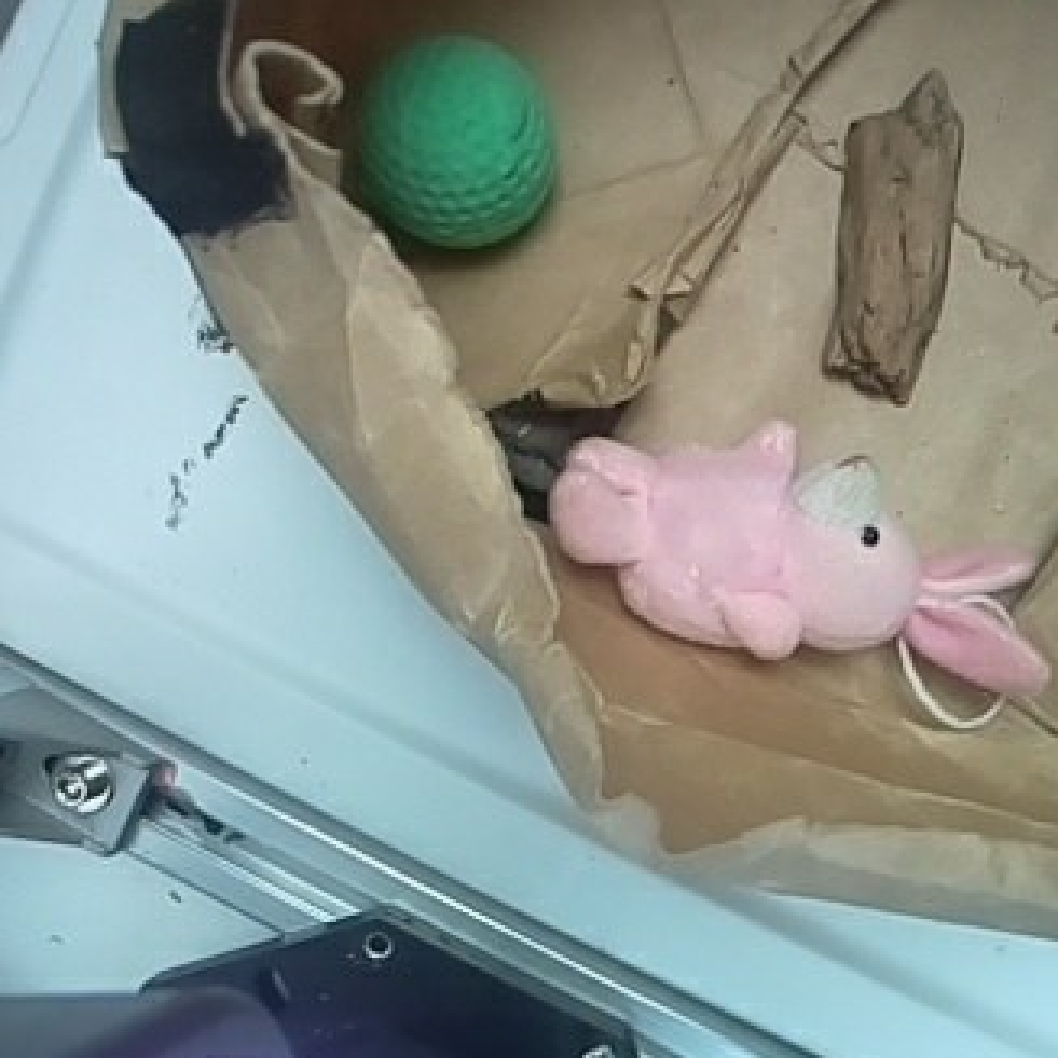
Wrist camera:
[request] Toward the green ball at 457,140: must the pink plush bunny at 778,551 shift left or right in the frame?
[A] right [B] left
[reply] [B] left
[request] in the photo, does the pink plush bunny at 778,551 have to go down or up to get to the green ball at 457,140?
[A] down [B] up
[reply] [B] up
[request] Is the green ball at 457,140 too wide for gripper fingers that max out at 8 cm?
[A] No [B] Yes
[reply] [A] No
